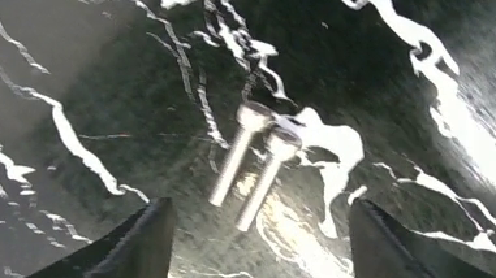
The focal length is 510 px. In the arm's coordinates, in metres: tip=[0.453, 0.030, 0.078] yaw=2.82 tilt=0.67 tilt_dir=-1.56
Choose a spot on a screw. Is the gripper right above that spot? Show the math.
Screw: at (255, 117)
Spot straight below the gripper: (299, 157)
Offset right in the image ≈ -0.015 m
Offset up in the image ≈ 0.018 m
Image right, in the arm's axes = (cos(yaw), sin(yaw)) = (cos(2.82), sin(2.82)) = (-0.949, 0.316)
Image up, in the arm's axes = (-sin(yaw), cos(yaw)) = (-0.316, -0.949)
Move = offset right · image right + offset up · image up = -0.015 · (-0.949, 0.316) + 0.018 · (-0.316, -0.949) = (0.009, -0.022) m
Target = tip + move = (0.453, 0.030) + (0.009, -0.022) = (0.462, 0.008) m
Distance to move = √(0.009² + (-0.022)²) = 0.024 m
Lined up (within 0.02 m)? 0.024 ≥ 0.02, so no
